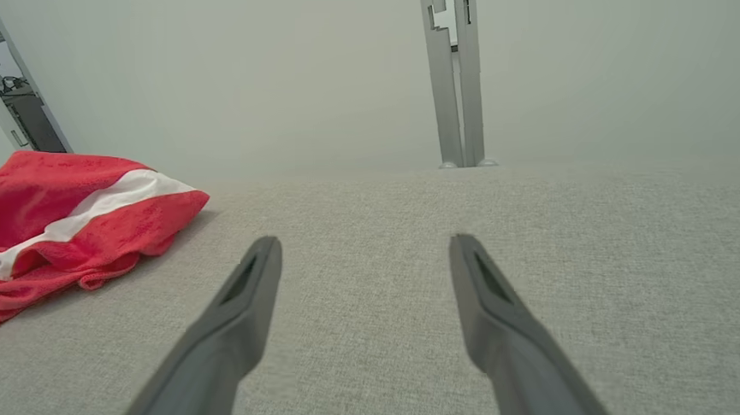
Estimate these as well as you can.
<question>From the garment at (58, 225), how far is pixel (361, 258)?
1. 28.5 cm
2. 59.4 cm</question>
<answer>1. 28.5 cm</answer>
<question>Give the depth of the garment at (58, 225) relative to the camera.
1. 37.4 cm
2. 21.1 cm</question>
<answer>1. 37.4 cm</answer>
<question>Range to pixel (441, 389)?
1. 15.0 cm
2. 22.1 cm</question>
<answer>2. 22.1 cm</answer>
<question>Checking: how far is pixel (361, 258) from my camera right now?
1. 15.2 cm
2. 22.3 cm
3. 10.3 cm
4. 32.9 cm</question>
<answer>4. 32.9 cm</answer>
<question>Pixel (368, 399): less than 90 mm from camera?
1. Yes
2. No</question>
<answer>2. No</answer>
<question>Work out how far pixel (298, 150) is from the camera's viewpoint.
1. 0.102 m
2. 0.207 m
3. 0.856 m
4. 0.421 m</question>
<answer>3. 0.856 m</answer>
